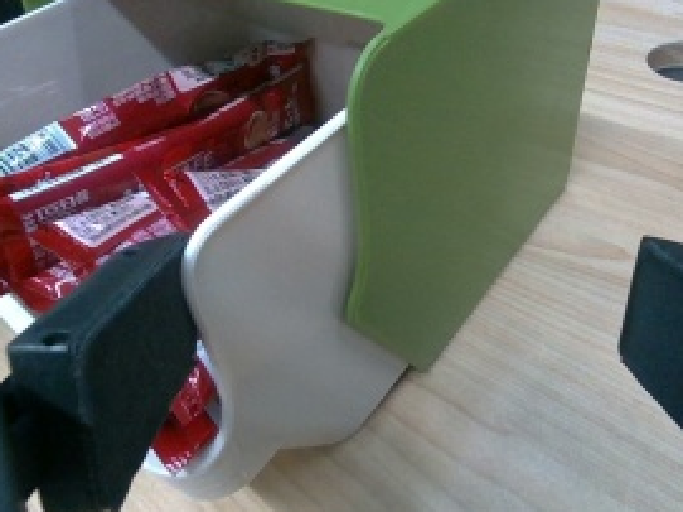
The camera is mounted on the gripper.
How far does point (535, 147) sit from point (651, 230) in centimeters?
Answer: around 8 cm
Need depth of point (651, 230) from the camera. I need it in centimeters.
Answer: around 23 cm
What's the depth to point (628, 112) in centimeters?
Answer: around 29 cm
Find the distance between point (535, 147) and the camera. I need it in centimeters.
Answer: around 19 cm
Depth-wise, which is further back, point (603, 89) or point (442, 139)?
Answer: point (603, 89)
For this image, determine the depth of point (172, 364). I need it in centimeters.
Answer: around 8 cm
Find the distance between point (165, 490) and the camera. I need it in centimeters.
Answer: around 18 cm
